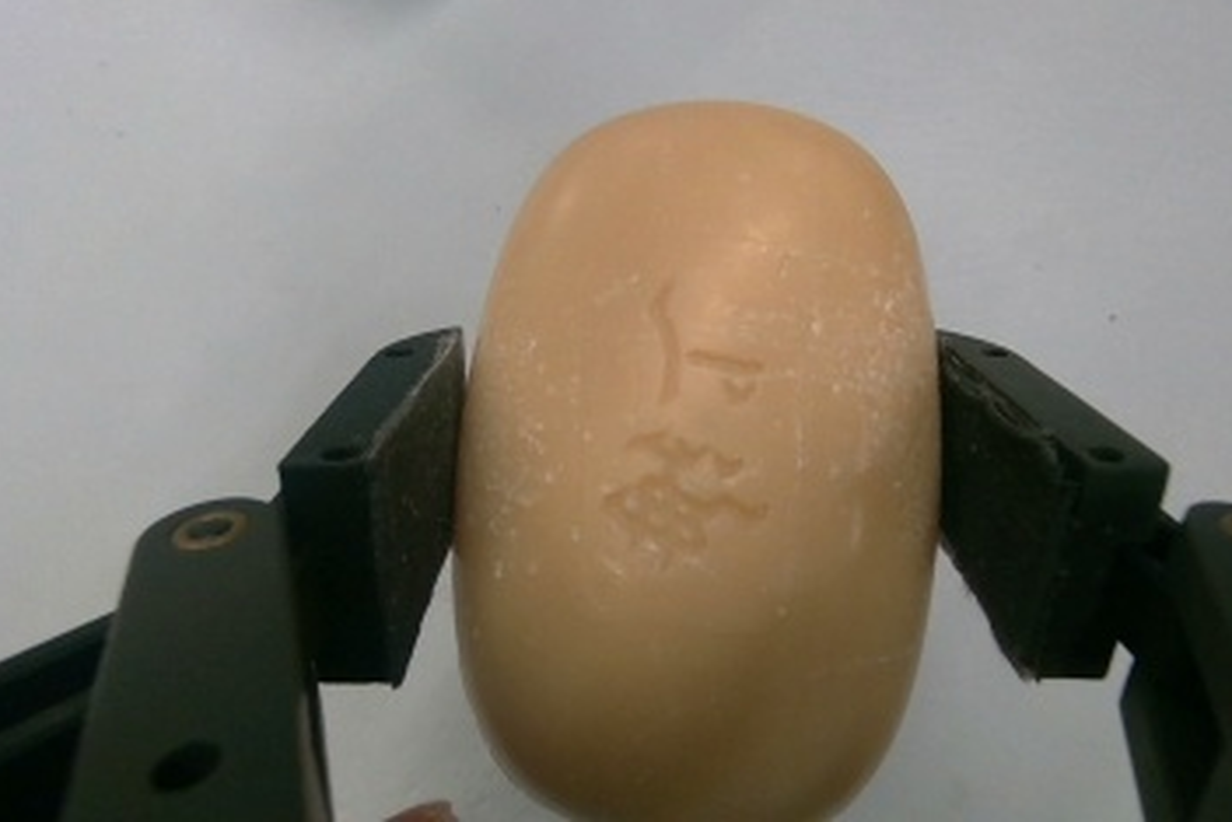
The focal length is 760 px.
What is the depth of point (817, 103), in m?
0.19
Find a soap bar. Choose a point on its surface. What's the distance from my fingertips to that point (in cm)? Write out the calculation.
Where the fingertips would meet: pixel (674, 369), depth: about 10.8 cm
Soap bar: pixel (698, 498), depth: about 7.7 cm
Ahead = object depth - fingertip depth = 7.7 - 10.8 = -3.1 cm
Right of the fingertips: about 0.1 cm
Down from the fingertips: about 1.4 cm
Distance = sqrt(ahead^2 + right^2 + down^2) = sqrt((-3.1)^2 + 0.1^2 + 1.4^2) = 3.4 cm
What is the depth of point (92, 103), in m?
0.20
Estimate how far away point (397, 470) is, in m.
0.08
